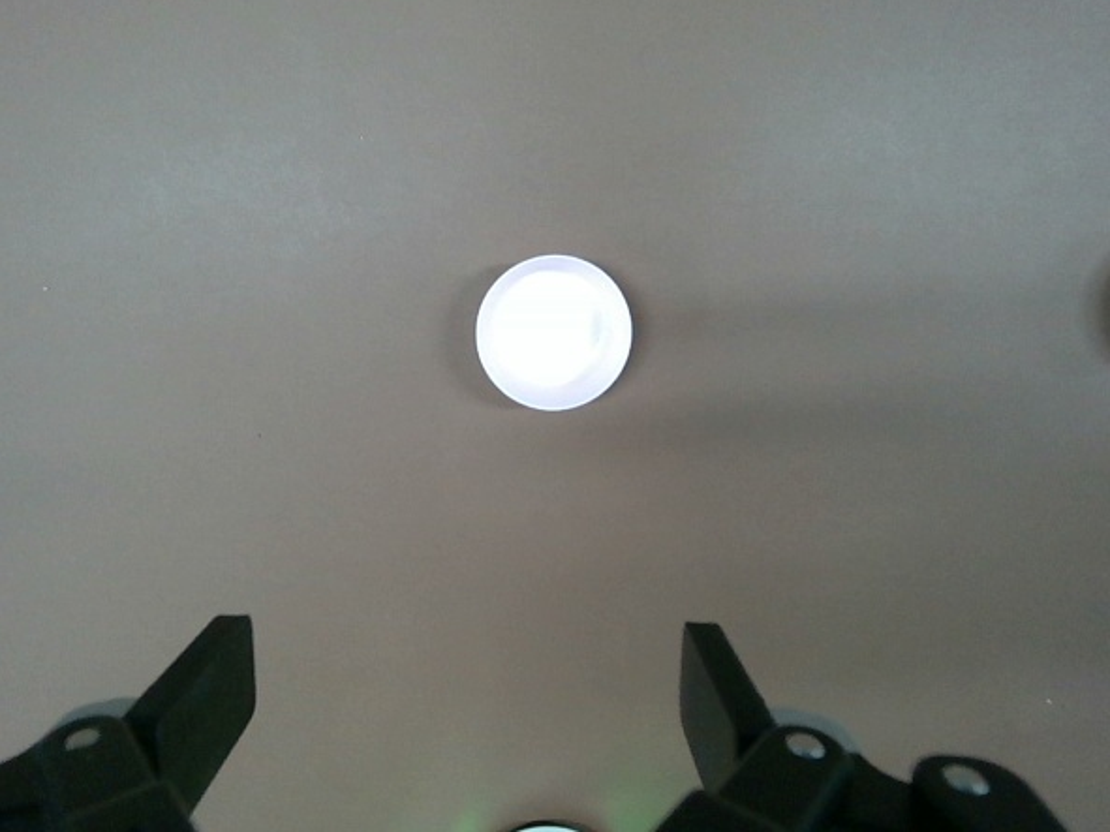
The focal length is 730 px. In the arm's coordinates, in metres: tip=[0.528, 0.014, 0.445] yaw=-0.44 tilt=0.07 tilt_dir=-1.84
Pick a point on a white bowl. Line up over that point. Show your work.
White bowl: at (555, 333)
Going straight down, the gripper lands at: (495, 384)
Error right in the image: about 0.049 m
Error up in the image: about 0.037 m
Image right, in the arm's axes = (cos(yaw), sin(yaw)) = (cos(-0.44), sin(-0.44)) = (0.905, -0.426)
Image up, in the arm's axes = (-sin(yaw), cos(yaw)) = (0.426, 0.905)
Move = error right * image right + error up * image up = 0.049 * (0.905, -0.426) + 0.037 * (0.426, 0.905) = (0.060, 0.013) m
New position = tip + move = (0.528, 0.014) + (0.060, 0.013) = (0.588, 0.027) m
Distance to move = sqrt(0.060^2 + 0.013^2) = 0.061 m
Lined up already (within 0.02 m)? 0.061 >= 0.02, so no
